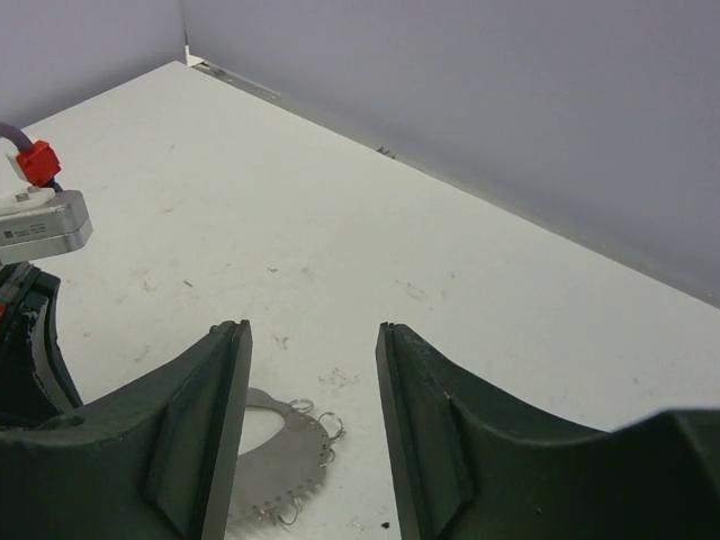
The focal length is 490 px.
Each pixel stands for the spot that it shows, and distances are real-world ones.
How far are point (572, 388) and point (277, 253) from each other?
0.338m

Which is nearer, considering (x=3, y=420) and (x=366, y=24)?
(x=3, y=420)

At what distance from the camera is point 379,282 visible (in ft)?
1.816

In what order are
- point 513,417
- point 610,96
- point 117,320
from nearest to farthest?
point 513,417 → point 117,320 → point 610,96

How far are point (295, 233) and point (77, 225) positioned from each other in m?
0.367

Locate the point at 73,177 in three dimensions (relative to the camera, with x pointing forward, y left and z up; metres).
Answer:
(0.602, 0.371, 0.120)

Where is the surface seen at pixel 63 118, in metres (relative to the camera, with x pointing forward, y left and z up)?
(0.684, 0.438, 0.224)

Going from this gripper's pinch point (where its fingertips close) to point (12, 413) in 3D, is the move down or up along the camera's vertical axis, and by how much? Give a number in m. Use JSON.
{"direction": "down", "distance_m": 0.062}

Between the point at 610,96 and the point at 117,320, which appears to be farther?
the point at 610,96

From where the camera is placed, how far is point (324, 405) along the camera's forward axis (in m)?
0.440

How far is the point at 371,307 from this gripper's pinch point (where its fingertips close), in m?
0.379

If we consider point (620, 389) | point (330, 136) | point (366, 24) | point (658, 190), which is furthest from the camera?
point (330, 136)

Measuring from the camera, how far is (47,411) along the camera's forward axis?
265 millimetres

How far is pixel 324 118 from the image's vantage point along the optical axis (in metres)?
0.797

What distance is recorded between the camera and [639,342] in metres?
0.548

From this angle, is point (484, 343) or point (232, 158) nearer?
point (484, 343)

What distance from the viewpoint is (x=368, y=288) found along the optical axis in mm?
544

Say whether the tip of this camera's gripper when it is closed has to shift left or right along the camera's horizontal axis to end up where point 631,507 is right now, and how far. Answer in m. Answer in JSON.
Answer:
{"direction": "right", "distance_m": 0.036}

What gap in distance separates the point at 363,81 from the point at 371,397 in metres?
0.479

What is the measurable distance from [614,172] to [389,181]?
0.278 metres

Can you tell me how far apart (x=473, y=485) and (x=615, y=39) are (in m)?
0.594

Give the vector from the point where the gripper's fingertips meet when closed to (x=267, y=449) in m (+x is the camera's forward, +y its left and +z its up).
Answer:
(0.255, 0.064, -0.132)

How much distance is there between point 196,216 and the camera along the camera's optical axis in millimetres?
584

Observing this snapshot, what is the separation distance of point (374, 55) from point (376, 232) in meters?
0.267

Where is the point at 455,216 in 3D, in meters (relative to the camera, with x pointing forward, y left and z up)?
(0.653, -0.123, 0.070)

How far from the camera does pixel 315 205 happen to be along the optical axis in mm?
628

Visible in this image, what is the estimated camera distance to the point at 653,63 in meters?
0.526
